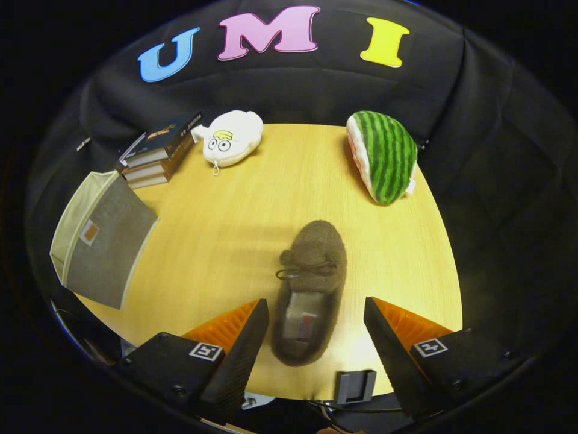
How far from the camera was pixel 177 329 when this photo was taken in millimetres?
251

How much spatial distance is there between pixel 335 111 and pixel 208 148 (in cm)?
51.5

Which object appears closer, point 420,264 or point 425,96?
point 420,264

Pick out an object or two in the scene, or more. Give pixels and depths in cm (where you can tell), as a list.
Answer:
- white plush toy [231,137]: 43.1 cm
- brown fuzzy shoe [312,283]: 22.0 cm
- grey fabric storage box [102,238]
- wooden table [228,241]: 34.8 cm
- watermelon-slice plush [385,155]: 32.8 cm

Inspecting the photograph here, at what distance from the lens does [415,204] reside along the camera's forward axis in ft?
1.19

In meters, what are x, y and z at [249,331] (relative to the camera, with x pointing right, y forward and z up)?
(-0.026, 0.097, -0.077)

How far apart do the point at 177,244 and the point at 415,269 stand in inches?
17.93

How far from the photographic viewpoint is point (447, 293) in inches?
9.37

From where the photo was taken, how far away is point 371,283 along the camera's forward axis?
27.5 centimetres

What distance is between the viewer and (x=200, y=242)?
13.89 inches

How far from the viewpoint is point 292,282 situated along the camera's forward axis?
0.22 m

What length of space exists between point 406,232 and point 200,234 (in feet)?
1.31

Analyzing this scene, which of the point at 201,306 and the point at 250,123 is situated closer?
the point at 201,306

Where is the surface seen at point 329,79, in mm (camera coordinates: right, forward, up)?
(120, 540, 574)

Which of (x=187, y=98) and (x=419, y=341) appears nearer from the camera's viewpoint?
(x=419, y=341)

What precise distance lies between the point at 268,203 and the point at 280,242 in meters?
0.10

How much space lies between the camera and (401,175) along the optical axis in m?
0.33

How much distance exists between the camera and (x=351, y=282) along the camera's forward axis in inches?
11.07
